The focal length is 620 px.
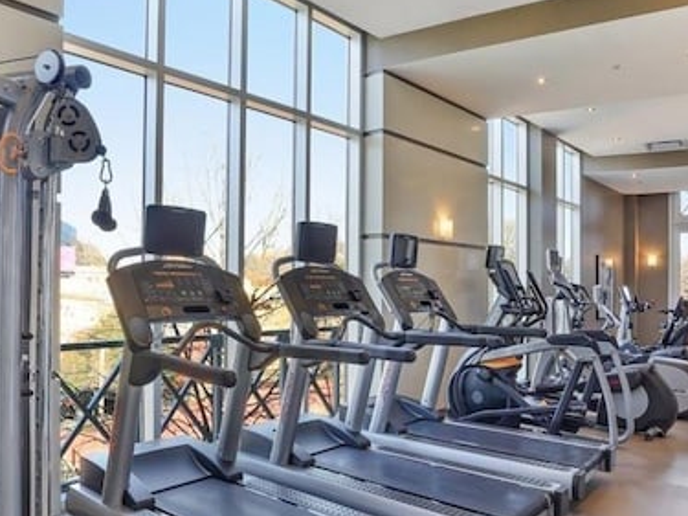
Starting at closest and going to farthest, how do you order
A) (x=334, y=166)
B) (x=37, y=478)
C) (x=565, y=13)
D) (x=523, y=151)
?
(x=37, y=478) → (x=565, y=13) → (x=334, y=166) → (x=523, y=151)

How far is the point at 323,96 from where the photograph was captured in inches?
242

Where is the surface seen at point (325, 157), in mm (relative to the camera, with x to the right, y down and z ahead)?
(-172, -986, 6178)

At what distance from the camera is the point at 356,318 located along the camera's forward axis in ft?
13.7

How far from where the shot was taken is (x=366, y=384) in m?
4.58

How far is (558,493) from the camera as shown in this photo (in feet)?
11.5

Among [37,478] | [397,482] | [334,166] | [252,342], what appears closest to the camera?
[37,478]

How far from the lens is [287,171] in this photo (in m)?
5.71

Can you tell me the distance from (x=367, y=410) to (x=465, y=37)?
3.46 meters

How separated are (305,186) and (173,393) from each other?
86.6 inches

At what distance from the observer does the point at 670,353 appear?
7361 mm

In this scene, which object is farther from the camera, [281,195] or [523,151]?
[523,151]

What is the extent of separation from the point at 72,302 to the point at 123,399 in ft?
4.59

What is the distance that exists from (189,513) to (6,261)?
5.04 ft

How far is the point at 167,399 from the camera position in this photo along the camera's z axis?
16.4 feet

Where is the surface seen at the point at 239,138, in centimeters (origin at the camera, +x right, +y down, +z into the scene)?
(-85, -97, 518)

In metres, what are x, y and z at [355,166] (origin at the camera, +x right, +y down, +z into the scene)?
(0.12, -0.94, 6.46)

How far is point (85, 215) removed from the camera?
4168mm

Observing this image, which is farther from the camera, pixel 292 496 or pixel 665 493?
pixel 665 493

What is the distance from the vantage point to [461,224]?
7.59m

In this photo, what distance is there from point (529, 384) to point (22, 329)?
17.2ft

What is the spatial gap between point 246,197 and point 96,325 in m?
1.57
